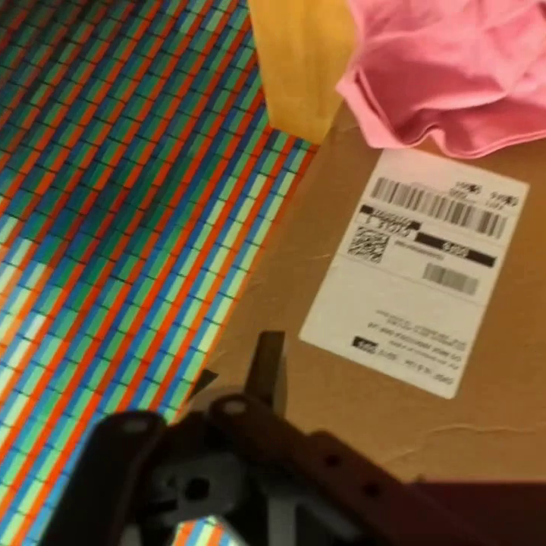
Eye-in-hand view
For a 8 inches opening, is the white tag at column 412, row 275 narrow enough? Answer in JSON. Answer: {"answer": true}
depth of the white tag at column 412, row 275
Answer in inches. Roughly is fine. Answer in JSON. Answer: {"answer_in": 14}
